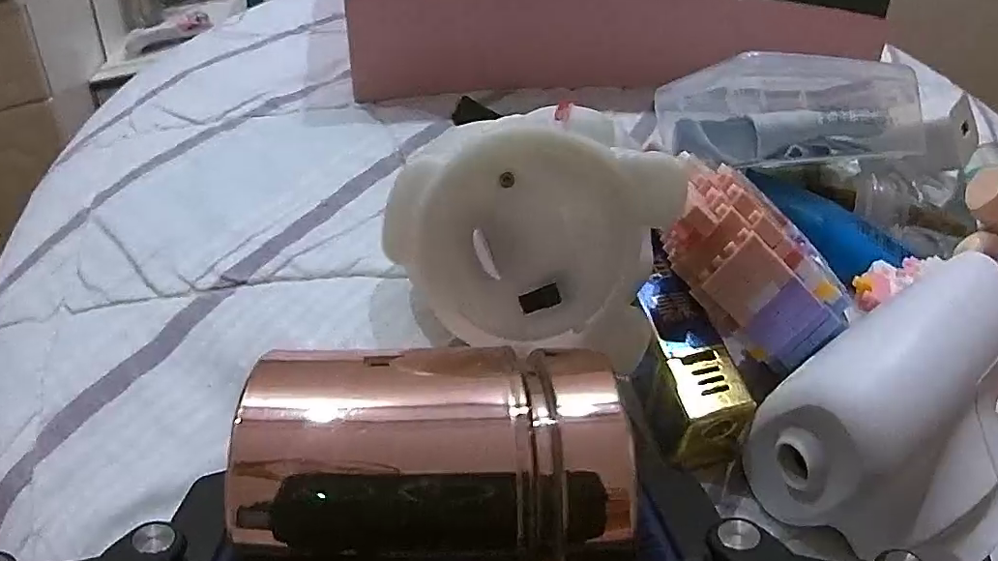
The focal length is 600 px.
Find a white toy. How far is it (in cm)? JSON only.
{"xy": [519, 236], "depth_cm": 10.2}
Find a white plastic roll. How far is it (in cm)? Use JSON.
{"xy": [892, 396], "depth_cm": 7.1}
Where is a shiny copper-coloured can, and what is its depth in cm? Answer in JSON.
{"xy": [432, 483], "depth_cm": 7.4}
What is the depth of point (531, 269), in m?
0.103
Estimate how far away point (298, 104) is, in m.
0.221
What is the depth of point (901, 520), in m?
0.072
